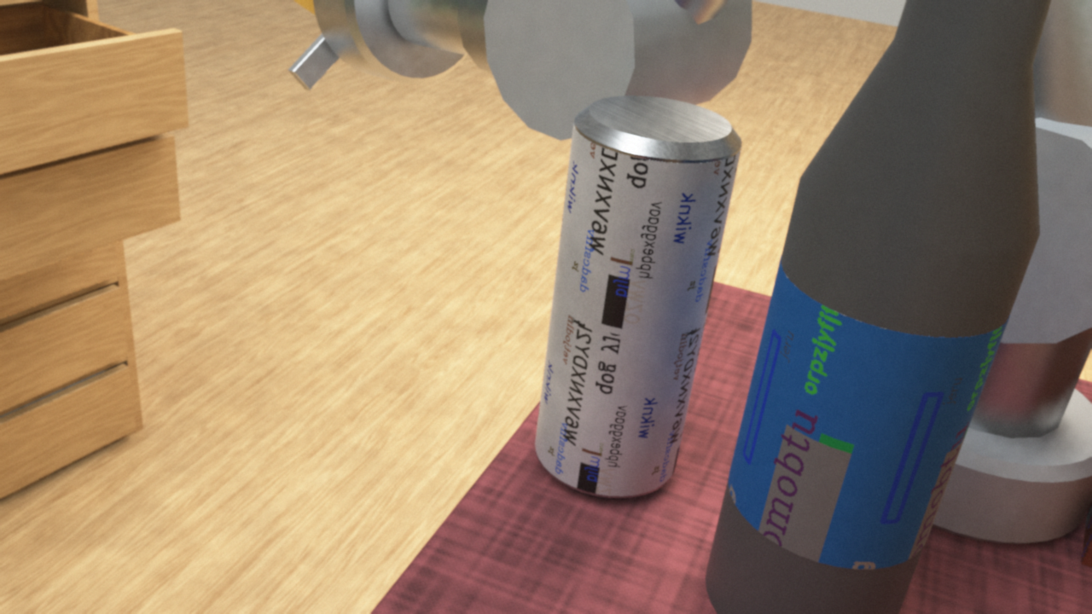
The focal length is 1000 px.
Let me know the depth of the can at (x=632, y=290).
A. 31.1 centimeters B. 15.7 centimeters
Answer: A.
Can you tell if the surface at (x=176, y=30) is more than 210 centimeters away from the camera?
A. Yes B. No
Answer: B.
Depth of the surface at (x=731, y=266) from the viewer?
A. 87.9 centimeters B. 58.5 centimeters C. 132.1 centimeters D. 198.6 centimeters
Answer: D.
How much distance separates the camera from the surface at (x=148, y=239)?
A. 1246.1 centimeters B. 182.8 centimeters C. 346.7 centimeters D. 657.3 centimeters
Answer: B.
